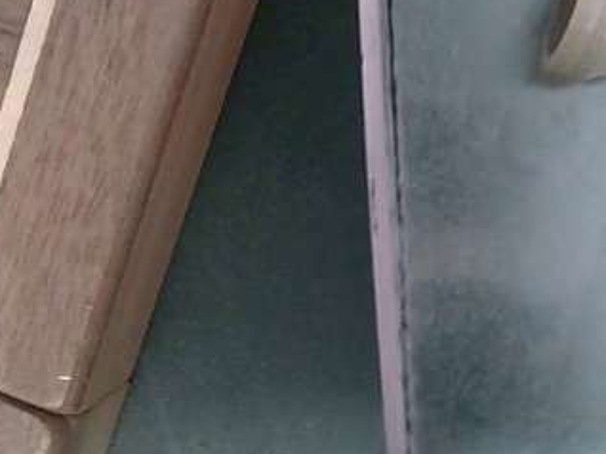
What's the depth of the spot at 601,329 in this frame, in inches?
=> 4.6
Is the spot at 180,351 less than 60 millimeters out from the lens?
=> no
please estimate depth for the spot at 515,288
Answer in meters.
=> 0.119
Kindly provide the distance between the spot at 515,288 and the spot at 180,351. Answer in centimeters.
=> 5.7
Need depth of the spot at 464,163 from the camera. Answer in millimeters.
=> 119
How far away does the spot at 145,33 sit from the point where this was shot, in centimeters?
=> 10.4
